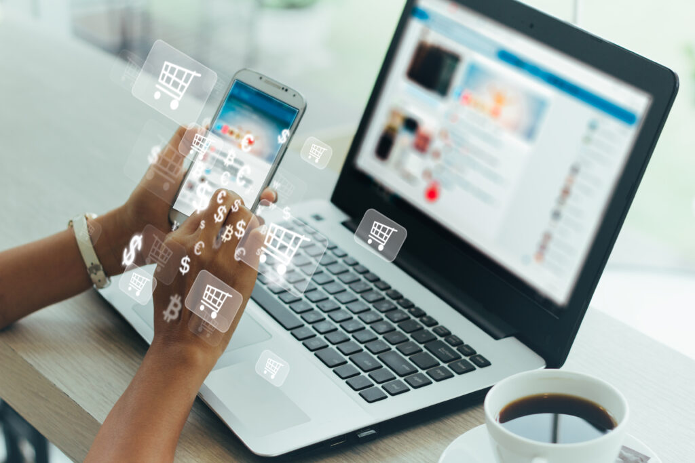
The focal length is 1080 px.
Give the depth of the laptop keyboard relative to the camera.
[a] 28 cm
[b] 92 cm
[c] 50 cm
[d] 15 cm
[b] 92 cm
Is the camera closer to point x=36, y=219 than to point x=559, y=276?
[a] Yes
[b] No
[b] No
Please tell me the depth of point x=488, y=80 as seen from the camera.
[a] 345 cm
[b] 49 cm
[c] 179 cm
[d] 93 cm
[d] 93 cm
